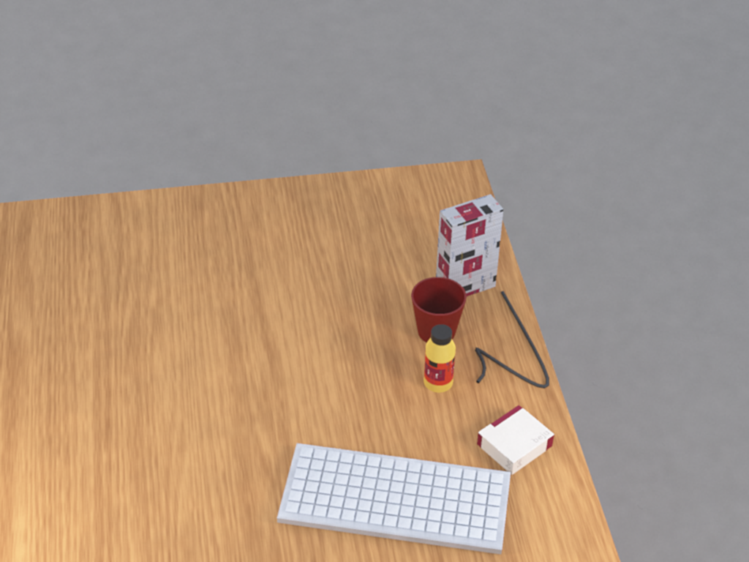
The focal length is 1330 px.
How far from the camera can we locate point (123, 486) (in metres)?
1.829

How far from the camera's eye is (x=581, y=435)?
2.827 metres

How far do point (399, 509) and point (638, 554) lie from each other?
0.980m

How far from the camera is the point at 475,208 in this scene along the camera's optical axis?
200.8cm

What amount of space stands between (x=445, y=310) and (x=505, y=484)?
335 mm

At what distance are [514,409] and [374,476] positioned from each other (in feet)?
0.754

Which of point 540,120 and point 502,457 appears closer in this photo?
point 502,457

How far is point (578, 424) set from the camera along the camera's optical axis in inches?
112.14

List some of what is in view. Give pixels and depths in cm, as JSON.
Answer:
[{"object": "box", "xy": [515, 439], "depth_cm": 186.1}]

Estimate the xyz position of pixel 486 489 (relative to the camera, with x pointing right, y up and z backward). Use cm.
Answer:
(15.1, -28.4, -181.1)

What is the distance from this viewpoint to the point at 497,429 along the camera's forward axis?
6.146ft

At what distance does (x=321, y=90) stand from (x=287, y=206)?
1.511 metres

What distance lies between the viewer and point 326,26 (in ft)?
12.945

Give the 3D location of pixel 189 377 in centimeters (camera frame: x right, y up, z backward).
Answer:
(-27.5, -14.4, -197.5)

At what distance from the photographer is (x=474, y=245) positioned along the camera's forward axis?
2.033 m

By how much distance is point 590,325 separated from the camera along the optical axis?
3.064 m

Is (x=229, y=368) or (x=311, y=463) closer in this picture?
(x=311, y=463)

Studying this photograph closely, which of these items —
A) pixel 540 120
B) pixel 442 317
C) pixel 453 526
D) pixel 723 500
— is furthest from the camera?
pixel 540 120
